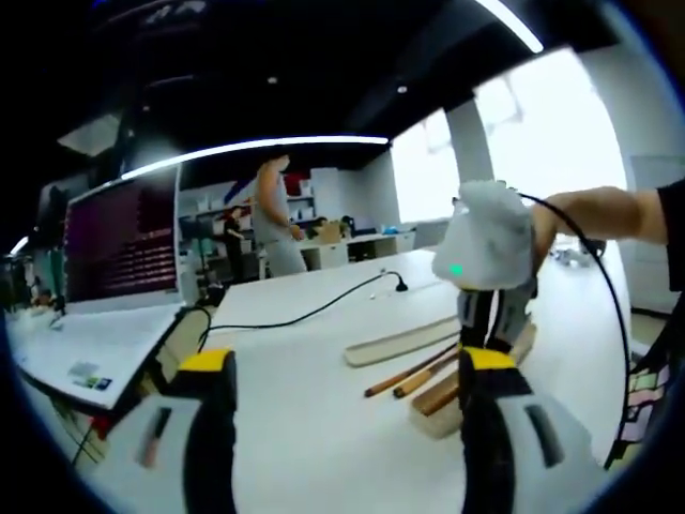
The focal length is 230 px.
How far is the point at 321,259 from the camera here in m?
2.90

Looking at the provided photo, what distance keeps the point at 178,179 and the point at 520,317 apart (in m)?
0.50

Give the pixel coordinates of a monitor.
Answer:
(122,241)

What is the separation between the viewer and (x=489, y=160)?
7.354 ft

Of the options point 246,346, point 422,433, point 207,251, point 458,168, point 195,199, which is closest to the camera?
point 422,433

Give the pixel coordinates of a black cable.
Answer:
[311, 313]

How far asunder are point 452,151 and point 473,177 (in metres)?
0.60

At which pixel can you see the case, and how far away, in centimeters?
(439,416), 17.2 centimeters

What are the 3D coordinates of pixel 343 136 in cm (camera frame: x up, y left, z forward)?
(204.6, 10.0, 352.3)

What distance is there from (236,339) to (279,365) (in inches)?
6.33

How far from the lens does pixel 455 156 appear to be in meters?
2.73

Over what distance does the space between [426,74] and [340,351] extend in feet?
9.96

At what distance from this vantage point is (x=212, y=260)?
3.94 metres

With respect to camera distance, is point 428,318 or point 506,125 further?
point 506,125

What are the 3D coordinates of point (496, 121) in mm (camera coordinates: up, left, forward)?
(1646, -1826, 1970)

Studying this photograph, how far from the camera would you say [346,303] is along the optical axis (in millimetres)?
584

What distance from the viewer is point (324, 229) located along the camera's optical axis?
10.083 feet

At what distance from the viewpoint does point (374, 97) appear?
8.509 ft

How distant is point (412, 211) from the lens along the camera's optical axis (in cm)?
394.4

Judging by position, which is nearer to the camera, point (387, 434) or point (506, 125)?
point (387, 434)
